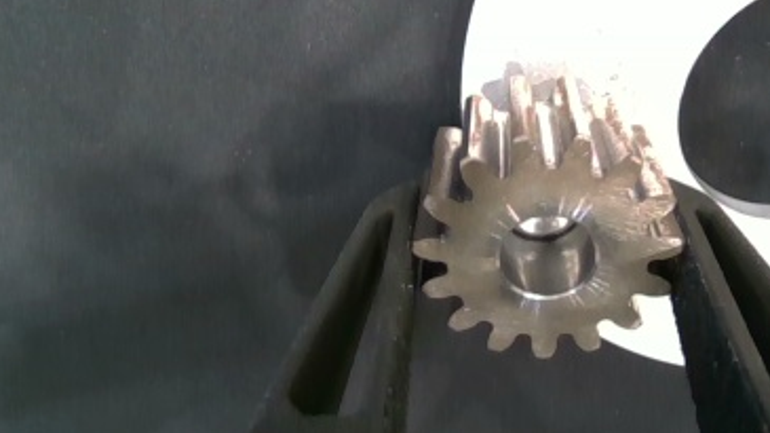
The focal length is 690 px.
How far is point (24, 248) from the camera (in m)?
0.176
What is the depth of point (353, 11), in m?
0.141
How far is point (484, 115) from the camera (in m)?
0.116
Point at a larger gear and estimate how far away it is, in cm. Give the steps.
Pixel: (551, 199)
Edges: (428, 190), (679, 245)
Span in the image = sqrt((679 - 428)**2 + (245 - 190)**2) = 257 px
True span ~ 3.9 cm
Depth = focal length * true span / span in the image = 690 * 3.9 / 257 = 10.5 cm
